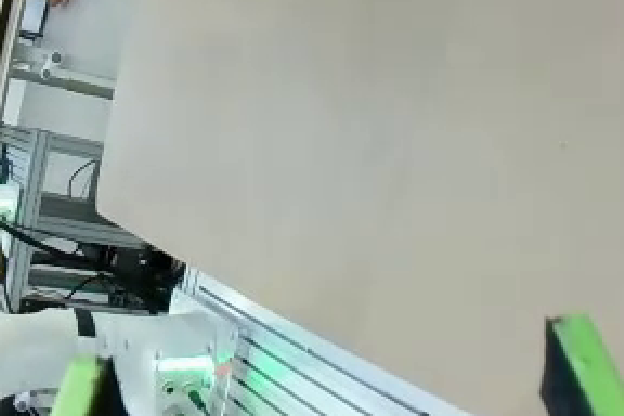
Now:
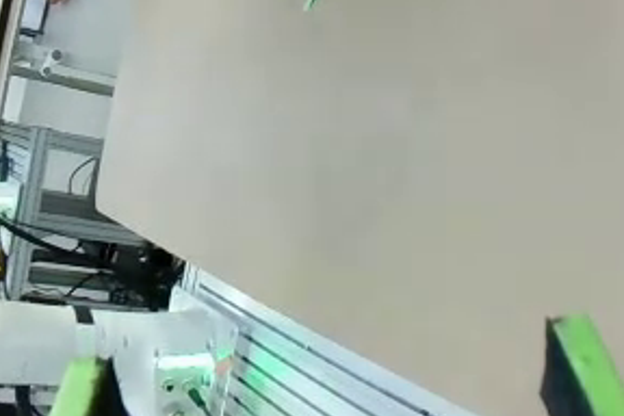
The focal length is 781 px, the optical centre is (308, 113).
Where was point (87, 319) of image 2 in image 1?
[87, 322]
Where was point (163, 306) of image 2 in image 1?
[163, 309]
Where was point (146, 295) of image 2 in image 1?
[145, 298]
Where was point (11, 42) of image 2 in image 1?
[11, 44]
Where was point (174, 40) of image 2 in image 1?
[175, 42]
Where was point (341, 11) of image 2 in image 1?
[341, 15]
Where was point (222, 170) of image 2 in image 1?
[222, 172]
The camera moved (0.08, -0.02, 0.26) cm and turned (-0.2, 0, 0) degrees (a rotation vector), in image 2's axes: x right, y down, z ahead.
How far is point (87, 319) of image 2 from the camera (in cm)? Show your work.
In image 1: (87, 322)
Lens distortion: too large to triangulate
Depth by eye ≈ 100.0 cm
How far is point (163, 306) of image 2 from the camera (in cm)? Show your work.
In image 1: (163, 309)
Lens distortion: small
Corrected for the turn = (163, 309) rotated by (0.2, 0, 0) degrees = (163, 306)
Disparity in x = 163 - 163 = 0 px, too small to triangulate
Depth by eye ≈ 260.6 cm
